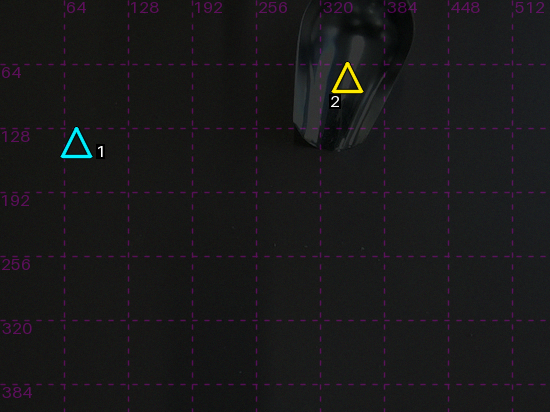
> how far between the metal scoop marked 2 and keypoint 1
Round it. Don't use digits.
eleven inches
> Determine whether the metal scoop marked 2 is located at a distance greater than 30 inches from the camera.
no
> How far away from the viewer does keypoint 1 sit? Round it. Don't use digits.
fifteen inches
